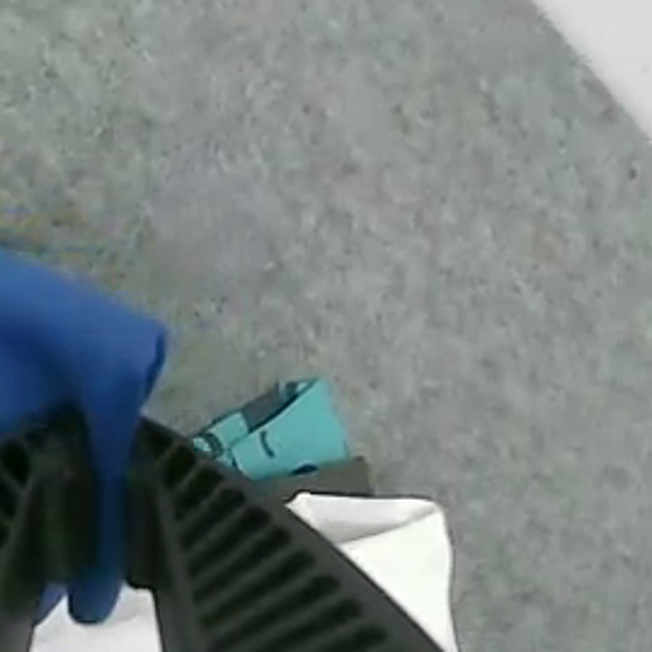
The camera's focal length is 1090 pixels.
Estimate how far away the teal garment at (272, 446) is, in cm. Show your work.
Real size ≈ 2.6 cm
Opposite edges: (257, 401), (281, 473)
Size in the image = √((281 − 257)² + (473 − 401)²) = 76 px
Depth = focal length × real size ÷ size in the image = 1090 × 2.6 ÷ 76 = 37.3 cm
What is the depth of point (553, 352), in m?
0.495
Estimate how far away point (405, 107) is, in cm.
46.0
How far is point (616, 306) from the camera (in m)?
0.528
